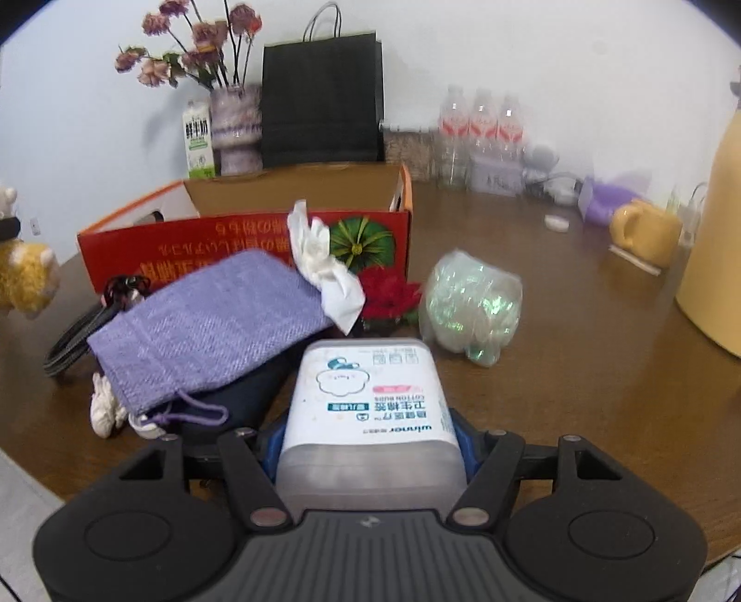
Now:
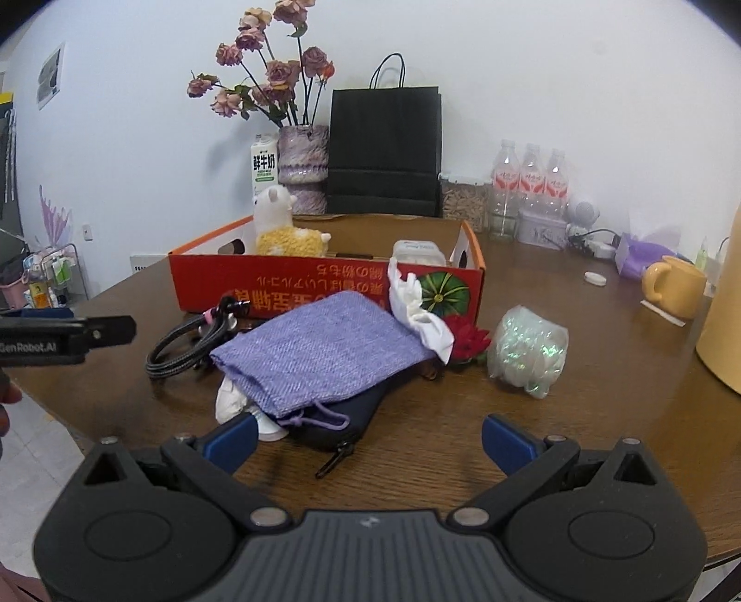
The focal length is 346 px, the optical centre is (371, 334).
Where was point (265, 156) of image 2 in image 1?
[197, 123]
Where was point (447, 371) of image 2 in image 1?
[372, 335]
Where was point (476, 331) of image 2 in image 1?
[405, 285]
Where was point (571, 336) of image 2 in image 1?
[526, 287]
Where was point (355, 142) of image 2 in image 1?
[289, 97]
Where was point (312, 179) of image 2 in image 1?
[246, 140]
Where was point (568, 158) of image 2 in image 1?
[523, 101]
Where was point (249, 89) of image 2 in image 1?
[178, 56]
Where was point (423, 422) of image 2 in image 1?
hidden
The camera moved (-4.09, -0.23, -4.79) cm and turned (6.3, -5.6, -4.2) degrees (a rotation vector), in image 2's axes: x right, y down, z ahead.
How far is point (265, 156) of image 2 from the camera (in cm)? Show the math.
In image 1: (197, 123)
Lens distortion: too large to triangulate
Depth by eye: about 77.1 cm
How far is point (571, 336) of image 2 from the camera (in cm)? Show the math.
In image 1: (526, 287)
Lens distortion: too large to triangulate
Depth by eye: about 32.8 cm
